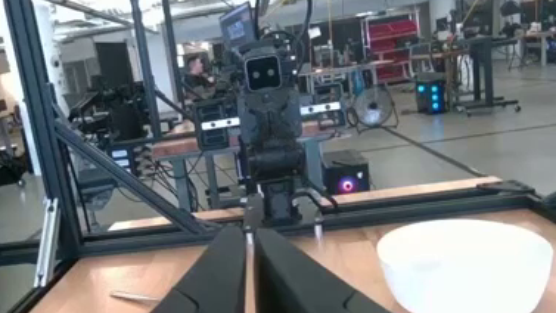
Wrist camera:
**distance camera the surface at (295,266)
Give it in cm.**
Along the camera's viewing axis, the surface at (295,266) is 8.4 cm out.

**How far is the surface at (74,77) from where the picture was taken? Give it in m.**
In camera coordinates, the surface at (74,77) has a depth of 3.819 m.

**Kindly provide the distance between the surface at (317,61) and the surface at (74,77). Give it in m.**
distance from the surface at (317,61) to the surface at (74,77) is roughly 2.218 m

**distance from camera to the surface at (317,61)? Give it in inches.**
Looking through the camera, the surface at (317,61) is about 181.3 in away.

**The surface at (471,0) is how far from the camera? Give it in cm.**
Relative to the camera, the surface at (471,0) sits at a depth of 474.3 cm.

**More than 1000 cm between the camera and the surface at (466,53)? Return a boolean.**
false

